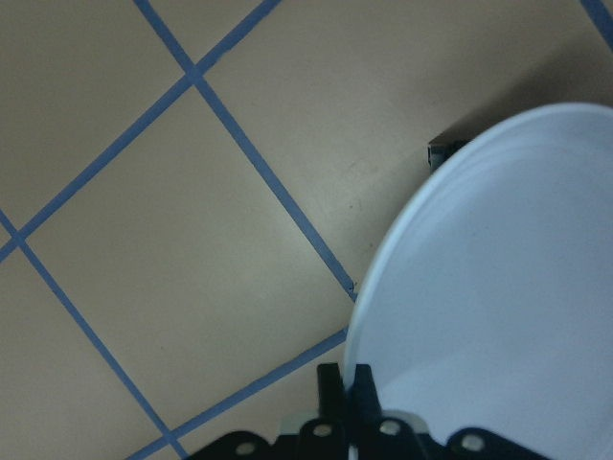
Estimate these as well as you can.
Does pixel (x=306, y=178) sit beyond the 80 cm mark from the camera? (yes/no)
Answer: No
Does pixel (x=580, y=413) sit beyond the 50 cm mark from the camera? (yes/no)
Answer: No
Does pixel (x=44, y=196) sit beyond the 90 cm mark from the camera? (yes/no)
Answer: No
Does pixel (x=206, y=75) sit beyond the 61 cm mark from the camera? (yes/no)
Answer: No
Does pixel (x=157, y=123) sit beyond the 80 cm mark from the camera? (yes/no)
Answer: No
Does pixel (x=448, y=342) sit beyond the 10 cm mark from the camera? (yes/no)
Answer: Yes
